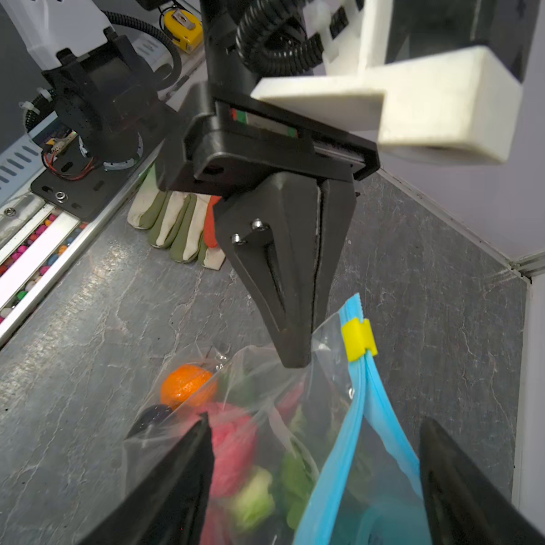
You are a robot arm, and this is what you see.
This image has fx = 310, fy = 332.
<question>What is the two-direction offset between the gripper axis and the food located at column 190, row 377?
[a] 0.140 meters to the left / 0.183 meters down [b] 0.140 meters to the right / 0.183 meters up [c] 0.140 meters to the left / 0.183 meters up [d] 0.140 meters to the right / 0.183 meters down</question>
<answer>a</answer>
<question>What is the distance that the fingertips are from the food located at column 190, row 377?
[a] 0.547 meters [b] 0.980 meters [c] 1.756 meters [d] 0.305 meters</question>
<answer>d</answer>
